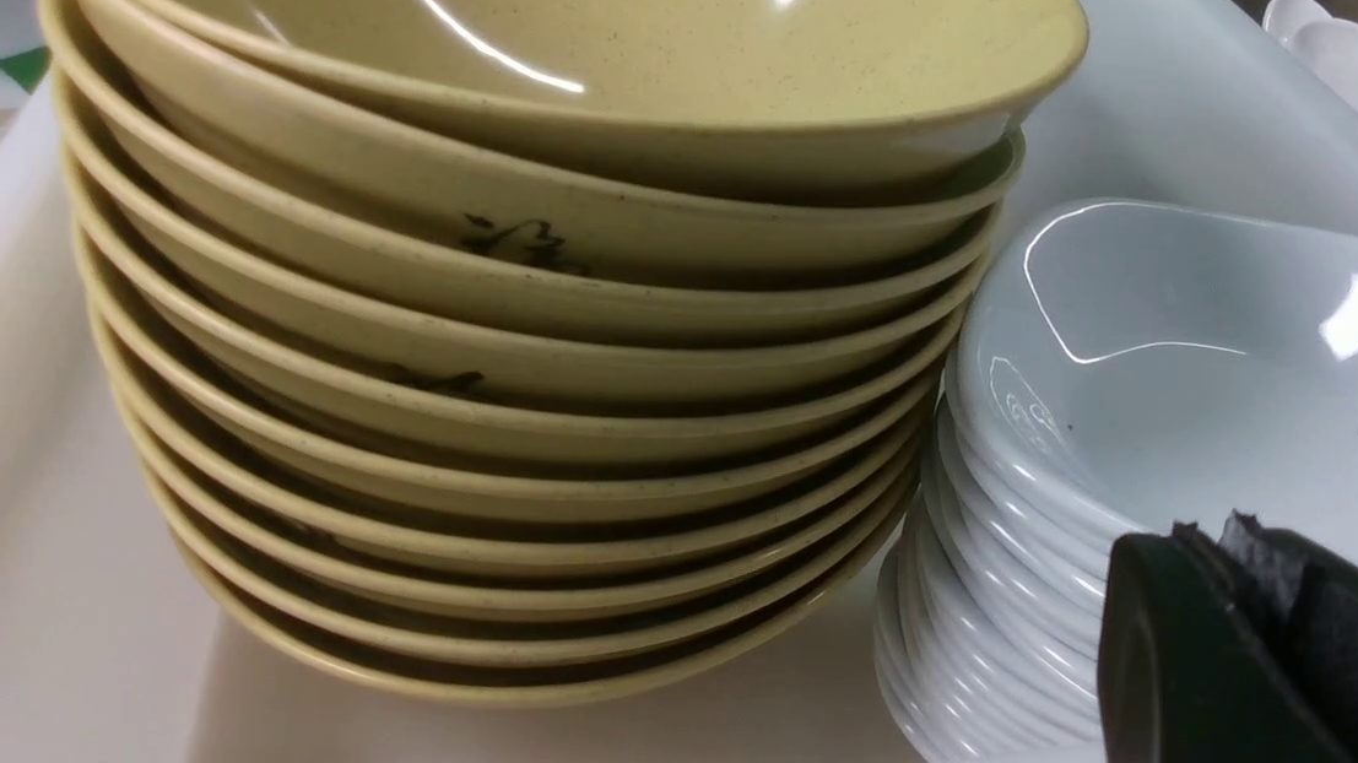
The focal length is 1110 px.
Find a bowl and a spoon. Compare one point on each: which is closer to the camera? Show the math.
Bowl: pixel (804, 41), depth ≈ 33.8 cm
Spoon: pixel (1354, 59), depth ≈ 53.0 cm
Comparison: 33.8 < 53.0
Closer: bowl
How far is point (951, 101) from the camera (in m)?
0.298
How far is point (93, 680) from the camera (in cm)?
27.6
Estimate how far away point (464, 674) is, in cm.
24.6
